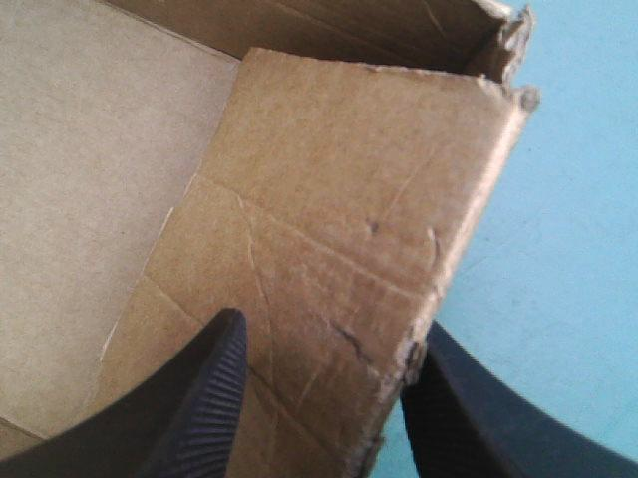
> Looking at this photo, what's the depth of point (390,116)? (in metres) A rough figure will do. Number only.
0.12
> Can you tell how far the wall panel near (349,210) is from the camera? (in metres) A rough figure will do. Number only.
0.12
> Depth estimate for point (290,424), please. (in metres) A rough figure will do. Number only.
0.11
